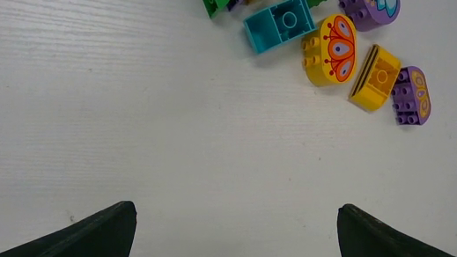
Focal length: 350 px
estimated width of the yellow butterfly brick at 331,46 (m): 0.048
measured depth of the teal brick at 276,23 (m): 0.292
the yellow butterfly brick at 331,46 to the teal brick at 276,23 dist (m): 0.057
